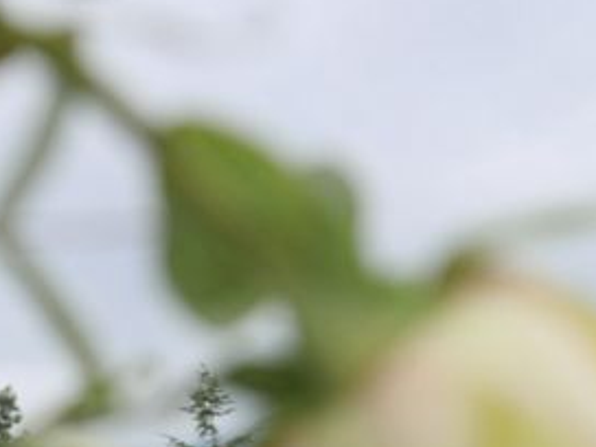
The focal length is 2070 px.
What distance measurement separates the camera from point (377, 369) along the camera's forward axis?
0.80ft

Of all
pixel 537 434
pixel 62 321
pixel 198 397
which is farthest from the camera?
pixel 198 397

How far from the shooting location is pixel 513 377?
244 millimetres

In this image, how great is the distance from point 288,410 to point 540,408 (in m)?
0.03

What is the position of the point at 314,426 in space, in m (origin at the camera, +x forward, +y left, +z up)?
(0.25, 0.00, -0.02)

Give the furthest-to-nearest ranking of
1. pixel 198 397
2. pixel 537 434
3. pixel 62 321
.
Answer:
pixel 198 397 → pixel 62 321 → pixel 537 434

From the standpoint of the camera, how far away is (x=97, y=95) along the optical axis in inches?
10.7

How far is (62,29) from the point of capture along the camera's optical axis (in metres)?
0.28

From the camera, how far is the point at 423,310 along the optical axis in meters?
0.25

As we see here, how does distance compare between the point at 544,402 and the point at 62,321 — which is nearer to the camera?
the point at 544,402

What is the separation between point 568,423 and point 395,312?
0.08 ft

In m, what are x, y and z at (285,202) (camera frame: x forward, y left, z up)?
(0.26, 0.00, 0.00)

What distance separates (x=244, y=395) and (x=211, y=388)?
0.05 feet

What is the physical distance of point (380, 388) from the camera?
0.24 meters

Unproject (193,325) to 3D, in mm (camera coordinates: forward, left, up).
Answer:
(277, 14, -14)

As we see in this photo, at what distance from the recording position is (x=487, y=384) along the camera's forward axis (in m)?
0.24

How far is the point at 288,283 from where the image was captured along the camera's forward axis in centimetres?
26

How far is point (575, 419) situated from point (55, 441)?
85 mm

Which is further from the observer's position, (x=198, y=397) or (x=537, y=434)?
(x=198, y=397)

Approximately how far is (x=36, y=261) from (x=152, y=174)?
4 cm

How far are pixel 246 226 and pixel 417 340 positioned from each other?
0.03 m

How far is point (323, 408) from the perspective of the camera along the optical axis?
0.25m
